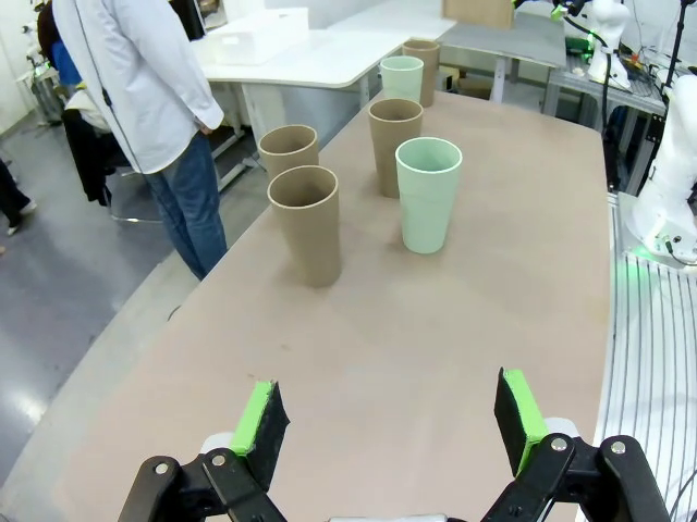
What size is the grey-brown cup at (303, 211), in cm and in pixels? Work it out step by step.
Physical size ≈ 16.7 cm
Edge pixels: (302, 167), (307, 284)
Size in the image = √((307 - 302)² + (284 - 167)²) = 117 px
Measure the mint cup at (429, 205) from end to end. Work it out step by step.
Physical size ≈ 17.3 cm
Edge pixels: (429, 137), (429, 252)
Size in the image = 252 - 137 = 115 px
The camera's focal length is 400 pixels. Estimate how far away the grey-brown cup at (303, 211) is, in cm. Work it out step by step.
Depth = focal length · physical size / size in the image = 400 · 16.7 / 117 = 57.1 cm
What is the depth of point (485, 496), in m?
0.361
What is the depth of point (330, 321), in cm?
53.4
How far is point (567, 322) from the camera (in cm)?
49.6
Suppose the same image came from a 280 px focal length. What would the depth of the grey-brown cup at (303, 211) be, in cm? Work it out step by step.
Depth = focal length · physical size / size in the image = 280 · 16.7 / 117 = 40.0 cm
